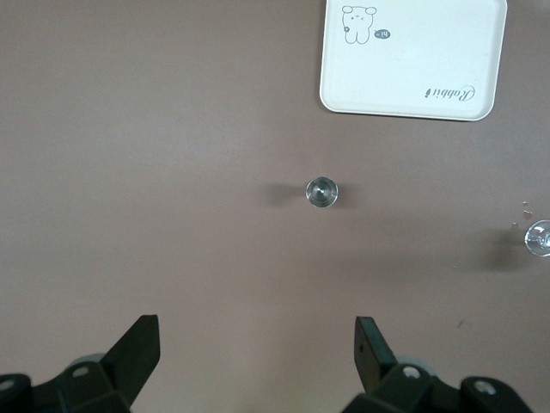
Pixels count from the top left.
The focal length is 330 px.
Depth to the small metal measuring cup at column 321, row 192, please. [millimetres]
around 616 mm
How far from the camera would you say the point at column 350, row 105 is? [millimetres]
around 598 mm
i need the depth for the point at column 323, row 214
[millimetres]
around 627 mm
